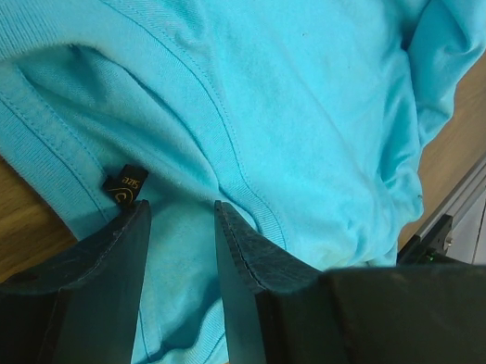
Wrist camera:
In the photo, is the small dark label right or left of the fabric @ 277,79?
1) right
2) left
2
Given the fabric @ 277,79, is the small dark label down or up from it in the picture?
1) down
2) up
1
